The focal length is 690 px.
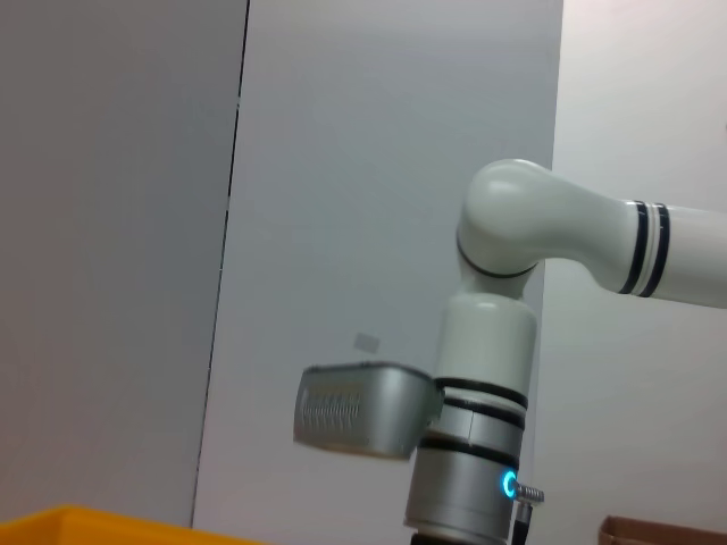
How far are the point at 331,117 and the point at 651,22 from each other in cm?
122.3

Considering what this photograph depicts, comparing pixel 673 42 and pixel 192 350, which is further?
pixel 673 42

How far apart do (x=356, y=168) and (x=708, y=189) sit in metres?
1.179

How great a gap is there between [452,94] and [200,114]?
310 mm

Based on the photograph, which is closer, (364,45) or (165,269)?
(165,269)

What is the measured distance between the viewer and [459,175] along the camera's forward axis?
0.863 meters

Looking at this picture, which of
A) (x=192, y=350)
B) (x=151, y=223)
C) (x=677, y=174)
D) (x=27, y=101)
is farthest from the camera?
(x=677, y=174)

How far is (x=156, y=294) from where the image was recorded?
0.752 m

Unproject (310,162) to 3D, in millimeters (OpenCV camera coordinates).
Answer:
(-59, -146, 896)

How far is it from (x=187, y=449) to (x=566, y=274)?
122.7 centimetres

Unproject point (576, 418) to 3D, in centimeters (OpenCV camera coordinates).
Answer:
(56.2, 36.5, 177.6)

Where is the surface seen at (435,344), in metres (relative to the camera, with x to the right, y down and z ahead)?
(0.098, 0.085, 0.852)

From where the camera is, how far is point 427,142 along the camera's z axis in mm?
872

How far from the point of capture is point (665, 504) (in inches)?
68.29

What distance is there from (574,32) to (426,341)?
4.100 ft

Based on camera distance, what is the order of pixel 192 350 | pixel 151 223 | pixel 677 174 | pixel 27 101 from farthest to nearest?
pixel 677 174 → pixel 192 350 → pixel 151 223 → pixel 27 101

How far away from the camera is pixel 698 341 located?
5.695 ft

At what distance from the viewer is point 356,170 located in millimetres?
885

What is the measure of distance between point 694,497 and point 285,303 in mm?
1349

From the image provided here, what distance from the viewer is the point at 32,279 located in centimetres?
56.6

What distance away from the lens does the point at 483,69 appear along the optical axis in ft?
2.839

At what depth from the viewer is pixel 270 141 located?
2.975ft

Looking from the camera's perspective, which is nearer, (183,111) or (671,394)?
(183,111)
